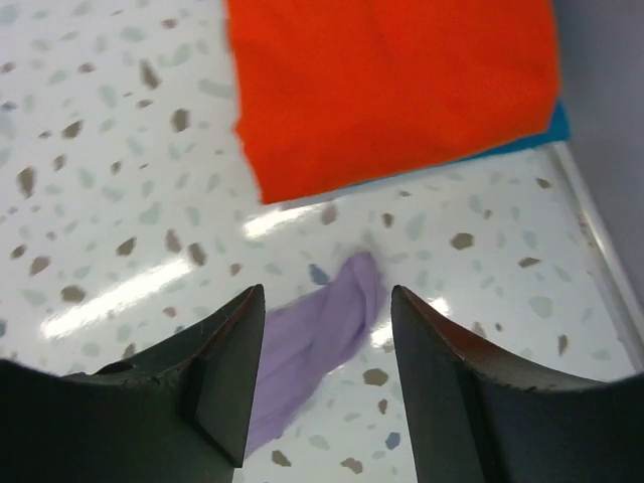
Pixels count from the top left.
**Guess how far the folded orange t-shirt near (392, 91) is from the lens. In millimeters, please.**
I'd estimate 250 millimeters.

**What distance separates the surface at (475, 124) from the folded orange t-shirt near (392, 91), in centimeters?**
Straight line: 5.9 centimeters.

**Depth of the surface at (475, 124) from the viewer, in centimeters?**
The depth is 25.8 centimeters.

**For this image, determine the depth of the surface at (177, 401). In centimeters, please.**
Its depth is about 6.6 centimeters.

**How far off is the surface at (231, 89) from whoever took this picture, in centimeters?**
I'd estimate 32.6 centimeters.

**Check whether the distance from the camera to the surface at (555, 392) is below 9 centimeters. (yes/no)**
yes

